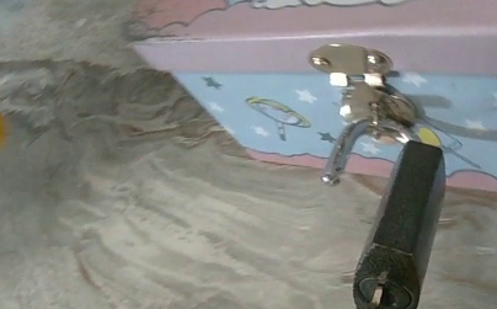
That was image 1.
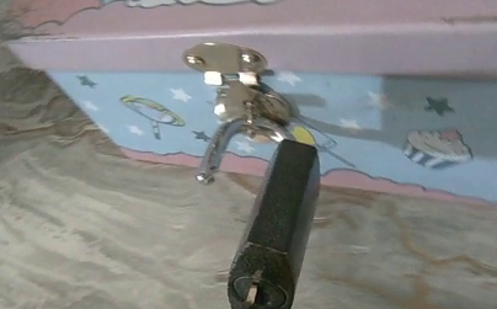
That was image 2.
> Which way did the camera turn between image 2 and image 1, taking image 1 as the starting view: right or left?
Right.
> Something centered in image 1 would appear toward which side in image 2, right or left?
Left.
